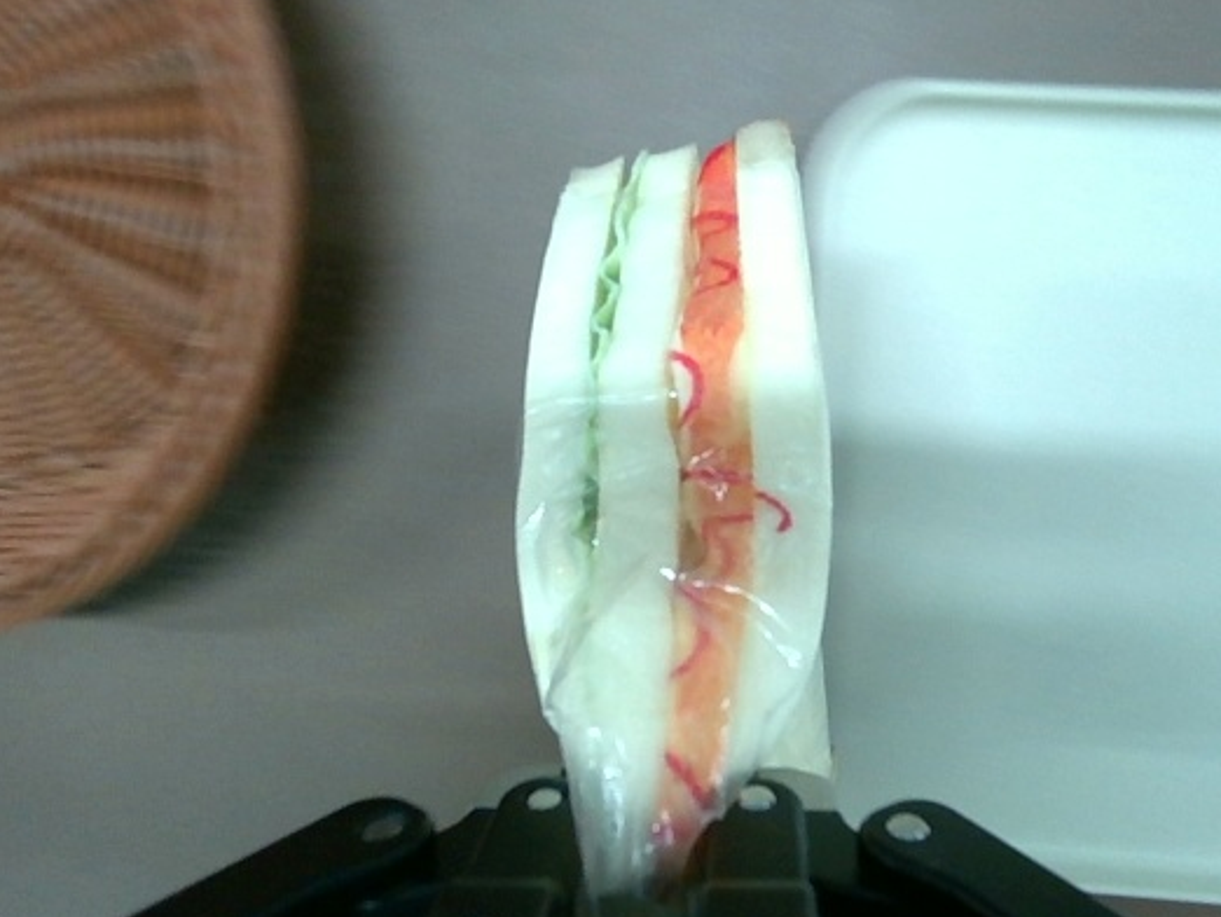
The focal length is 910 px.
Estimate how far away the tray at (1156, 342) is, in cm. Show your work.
True size ≈ 27.1 cm
Opposite edges: (1147, 94), (1147, 894)
Size in pixels = 894 - 94 = 800 px
Distance = focal length × true size / size in pixels = 910 × 27.1 / 800 = 30.8 cm
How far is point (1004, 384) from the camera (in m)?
0.292
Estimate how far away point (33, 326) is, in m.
0.298
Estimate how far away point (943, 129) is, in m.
0.278
